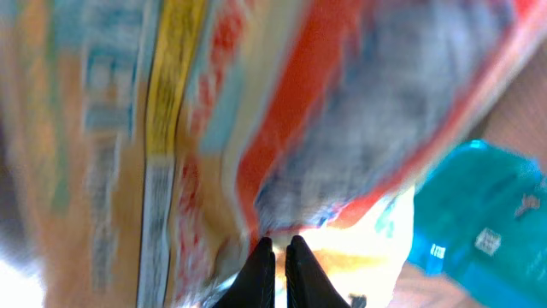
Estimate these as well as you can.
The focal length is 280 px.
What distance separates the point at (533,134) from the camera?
About 19 centimetres from the camera.

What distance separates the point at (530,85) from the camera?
About 16 centimetres from the camera.

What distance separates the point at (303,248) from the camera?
About 8 centimetres from the camera.

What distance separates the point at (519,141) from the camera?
About 19 centimetres from the camera.

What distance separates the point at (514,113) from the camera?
About 17 centimetres from the camera.

